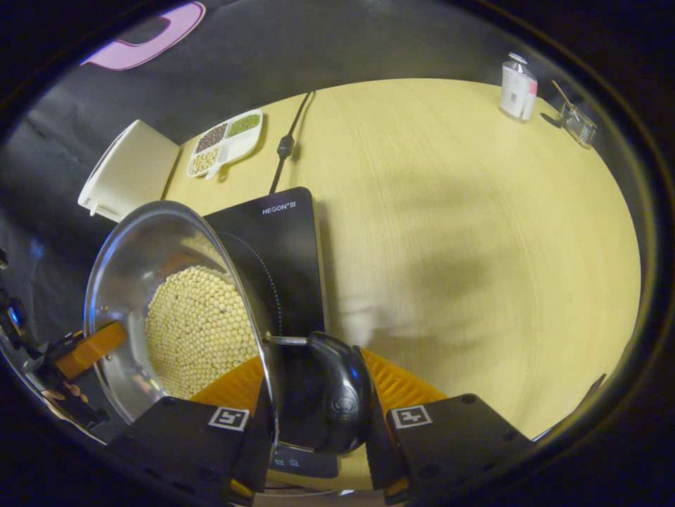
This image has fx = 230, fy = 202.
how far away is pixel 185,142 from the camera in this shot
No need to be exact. 0.40 m.
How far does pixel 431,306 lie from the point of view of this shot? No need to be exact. 0.20 m.
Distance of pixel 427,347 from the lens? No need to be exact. 0.19 m.
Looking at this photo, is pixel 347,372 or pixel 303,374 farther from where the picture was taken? Pixel 303,374.
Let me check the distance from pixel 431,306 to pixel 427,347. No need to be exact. 0.05 m.
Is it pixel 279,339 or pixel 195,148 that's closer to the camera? Pixel 279,339.
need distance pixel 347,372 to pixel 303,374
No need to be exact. 0.07 m.
